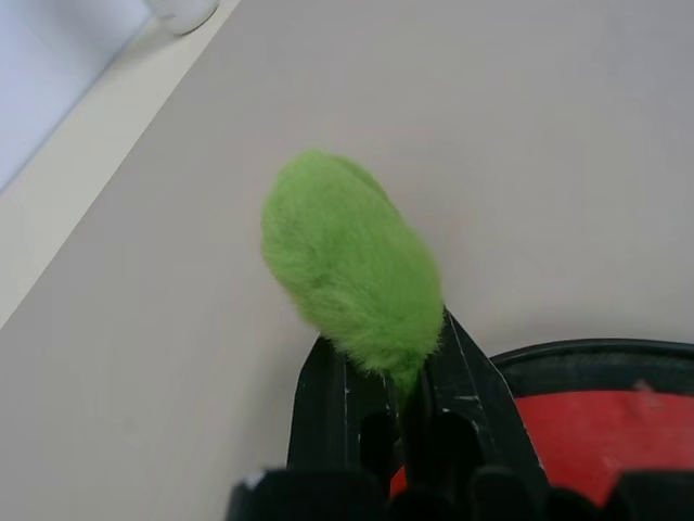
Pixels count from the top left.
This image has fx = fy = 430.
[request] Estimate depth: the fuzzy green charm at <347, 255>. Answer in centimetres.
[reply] 6.7 cm
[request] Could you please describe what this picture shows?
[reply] A black gripper holds a fuzzy, bright green object above a plain pale surface, with a red and black round-edged object at the lower right and part of a white object at the top left.
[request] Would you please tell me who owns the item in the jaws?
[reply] I'm afraid the photo can't tell me who owns it.
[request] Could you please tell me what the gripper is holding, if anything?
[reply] A fuzzy green object.
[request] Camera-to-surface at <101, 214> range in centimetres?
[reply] 37.4 cm
